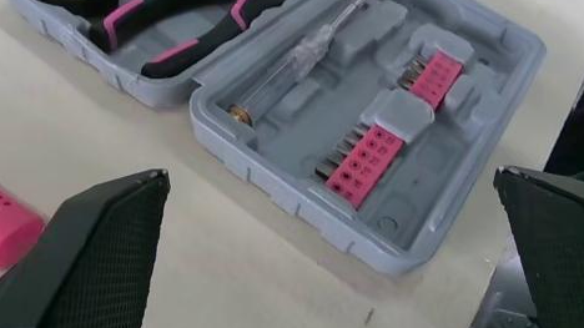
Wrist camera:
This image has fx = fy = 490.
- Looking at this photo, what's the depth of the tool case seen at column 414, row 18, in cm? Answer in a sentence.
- The tool case seen at column 414, row 18 lies at roughly 30.7 cm from the camera.
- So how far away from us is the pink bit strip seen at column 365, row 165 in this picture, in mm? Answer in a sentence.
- The depth of the pink bit strip seen at column 365, row 165 is 209 mm.
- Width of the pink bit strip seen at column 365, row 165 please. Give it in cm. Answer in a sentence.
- Measured across, the pink bit strip seen at column 365, row 165 comes to 1.6 cm.
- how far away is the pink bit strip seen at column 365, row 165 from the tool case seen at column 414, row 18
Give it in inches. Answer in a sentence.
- Going straight from the tool case seen at column 414, row 18 to the pink bit strip seen at column 365, row 165 covers 5.5 in.
